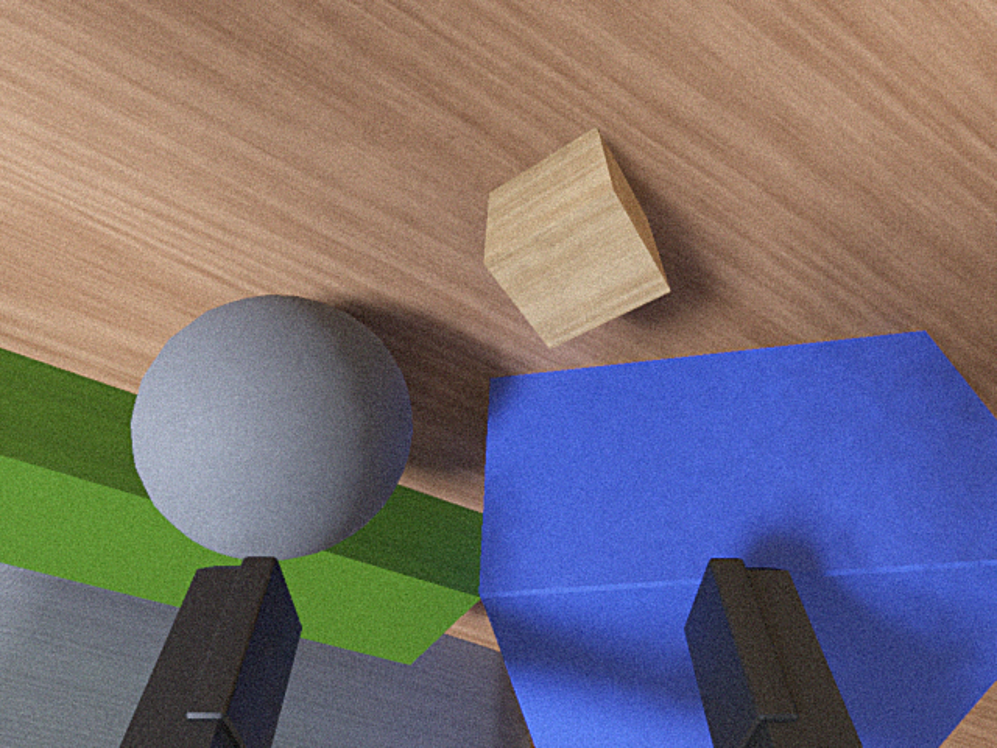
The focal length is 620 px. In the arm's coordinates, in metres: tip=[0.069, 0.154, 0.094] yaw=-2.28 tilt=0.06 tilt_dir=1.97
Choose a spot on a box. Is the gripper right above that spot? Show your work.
Box: pixel (759, 485)
Going straight down, the gripper lands at: (502, 330)
Offset right in the image: about 0.063 m
Offset up in the image: about -0.007 m
Image right, in the arm's axes = (cos(yaw), sin(yaw)) = (cos(-2.28), sin(-2.28)) = (-0.651, -0.759)
Image up, in the arm's axes = (-sin(yaw), cos(yaw)) = (0.759, -0.651)
Move = offset right * image right + offset up * image up = 0.063 * (-0.651, -0.759) + (-0.007) * (0.759, -0.651) = (-0.046, -0.043) m
Target = tip + move = (0.069, 0.154) + (-0.046, -0.043) = (0.023, 0.111) m
Distance to move = sqrt((-0.046)^2 + (-0.043)^2) = 0.063 m
Lined up (within 0.02 m)? 0.063 >= 0.02, so no
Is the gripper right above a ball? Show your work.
Ball: pixel (271, 427)
Going straight down, the gripper lands at: (502, 330)
Offset right in the image: about -0.046 m
Offset up in the image: about 0.016 m (measured in the arm's xy plane; from this camera angle, the point appears below the landing spot)
Image right, in the arm's axes = (cos(yaw), sin(yaw)) = (cos(-2.28), sin(-2.28)) = (-0.651, -0.759)
Image up, in the arm's axes = (-sin(yaw), cos(yaw)) = (0.759, -0.651)
Move = offset right * image right + offset up * image up = -0.046 * (-0.651, -0.759) + 0.016 * (0.759, -0.651) = (0.042, 0.024) m
Target = tip + move = (0.069, 0.154) + (0.042, 0.024) = (0.111, 0.178) m
Distance to move = sqrt(0.042^2 + 0.024^2) = 0.048 m
Lined up (within 0.02 m)? 0.048 >= 0.02, so no
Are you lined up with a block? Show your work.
Block: pixel (572, 242)
Going straight down, the gripper lands at: (502, 330)
Offset right in the image: about 0.015 m
Offset up in the image: about 0.047 m
Image right, in the arm's axes = (cos(yaw), sin(yaw)) = (cos(-2.28), sin(-2.28)) = (-0.651, -0.759)
Image up, in the arm's axes = (-sin(yaw), cos(yaw)) = (0.759, -0.651)
Move = offset right * image right + offset up * image up = 0.015 * (-0.651, -0.759) + 0.047 * (0.759, -0.651) = (0.026, -0.042) m
Target = tip + move = (0.069, 0.154) + (0.026, -0.042) = (0.095, 0.112) m
Distance to move = sqrt(0.026^2 + (-0.042)^2) = 0.049 m
Lined up (within 0.02 m)? 0.049 >= 0.02, so no
